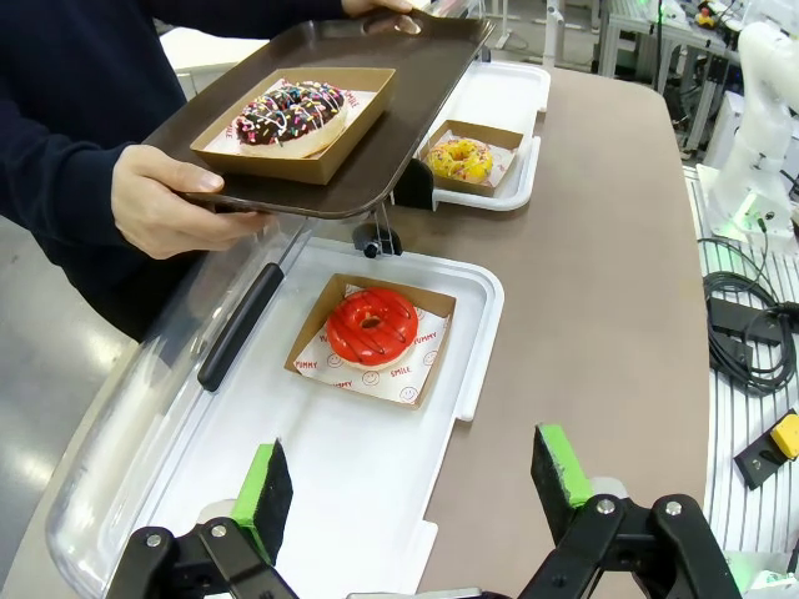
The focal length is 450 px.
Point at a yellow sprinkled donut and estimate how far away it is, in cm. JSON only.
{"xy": [458, 159], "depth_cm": 62.4}
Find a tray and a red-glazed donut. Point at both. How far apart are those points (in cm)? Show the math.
Tray: pixel (362, 454), depth ≈ 40.3 cm
Red-glazed donut: pixel (372, 327), depth ≈ 45.6 cm
Gap in the image plane ≈ 11.7 cm
Depth gap = 45.6 - 40.3 = 5.3 cm
Straight-line distance = √(gap in the image plane² + depth gap²) = √(11.7² + 5.3²) = 12.8 cm
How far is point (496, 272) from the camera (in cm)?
52.8
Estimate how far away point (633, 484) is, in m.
0.363
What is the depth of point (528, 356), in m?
0.458
